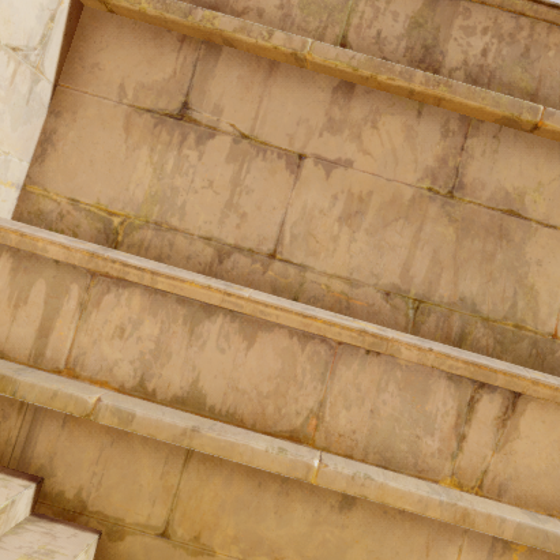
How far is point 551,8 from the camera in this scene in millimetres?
2344

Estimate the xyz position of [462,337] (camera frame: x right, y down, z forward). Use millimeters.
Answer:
(1031, 320, 2346)

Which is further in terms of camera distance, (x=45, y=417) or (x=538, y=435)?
(x=45, y=417)

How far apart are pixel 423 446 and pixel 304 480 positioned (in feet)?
2.03

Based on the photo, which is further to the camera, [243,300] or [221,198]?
[221,198]

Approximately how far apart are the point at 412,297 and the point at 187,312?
1214mm

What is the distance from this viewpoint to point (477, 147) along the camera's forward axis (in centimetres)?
238

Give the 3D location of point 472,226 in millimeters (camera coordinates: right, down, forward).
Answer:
(1102, -304, 2366)

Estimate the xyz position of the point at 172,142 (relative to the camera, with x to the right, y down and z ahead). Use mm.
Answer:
(-597, -788, 2562)

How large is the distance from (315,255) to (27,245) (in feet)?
4.84

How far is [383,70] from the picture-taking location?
2.33 metres

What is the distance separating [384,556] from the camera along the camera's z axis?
7.06 ft

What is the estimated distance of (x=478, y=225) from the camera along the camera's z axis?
7.75 feet

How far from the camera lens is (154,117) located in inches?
102

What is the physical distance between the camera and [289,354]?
2.24m

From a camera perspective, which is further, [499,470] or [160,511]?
[160,511]

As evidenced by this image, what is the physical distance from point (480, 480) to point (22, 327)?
8.01 feet

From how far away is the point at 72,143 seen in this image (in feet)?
8.59

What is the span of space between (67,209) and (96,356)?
87 cm

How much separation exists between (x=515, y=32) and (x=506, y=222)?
1138 mm

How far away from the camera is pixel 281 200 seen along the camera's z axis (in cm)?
248
